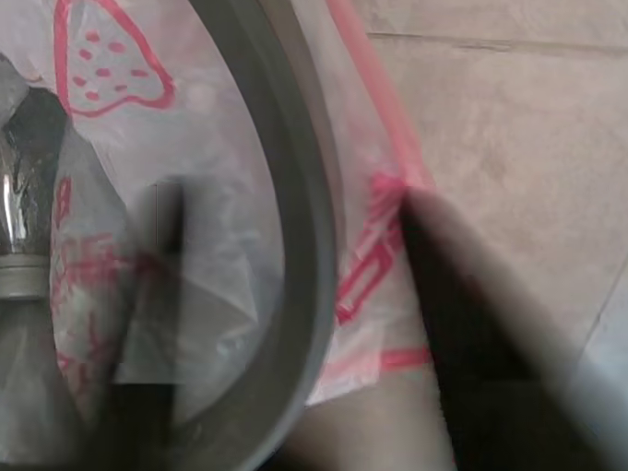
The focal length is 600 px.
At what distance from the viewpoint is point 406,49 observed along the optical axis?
38.4 cm

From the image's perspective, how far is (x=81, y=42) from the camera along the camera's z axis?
0.337ft

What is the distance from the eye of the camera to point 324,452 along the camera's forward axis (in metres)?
0.63

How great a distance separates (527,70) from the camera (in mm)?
392

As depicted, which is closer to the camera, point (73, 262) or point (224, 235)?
point (224, 235)

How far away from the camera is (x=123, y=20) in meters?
0.10

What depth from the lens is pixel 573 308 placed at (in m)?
0.51

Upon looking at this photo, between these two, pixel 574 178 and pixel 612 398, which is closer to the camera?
pixel 574 178

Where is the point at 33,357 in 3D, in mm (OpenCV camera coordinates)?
(-116, 51, 235)

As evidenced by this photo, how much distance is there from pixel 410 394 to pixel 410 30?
13.51 inches

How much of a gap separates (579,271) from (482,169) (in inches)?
5.00

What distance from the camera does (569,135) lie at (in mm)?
418

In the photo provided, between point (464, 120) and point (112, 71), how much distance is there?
33.9 centimetres

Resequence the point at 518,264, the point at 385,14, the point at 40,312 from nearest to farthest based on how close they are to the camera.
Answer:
the point at 40,312 → the point at 385,14 → the point at 518,264

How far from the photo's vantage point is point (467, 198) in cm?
44.9

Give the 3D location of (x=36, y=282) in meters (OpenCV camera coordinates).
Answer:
(-0.124, 0.021, 0.252)

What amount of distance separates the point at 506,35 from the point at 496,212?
0.434ft

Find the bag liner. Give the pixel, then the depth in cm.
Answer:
(208, 76), 10.6 cm
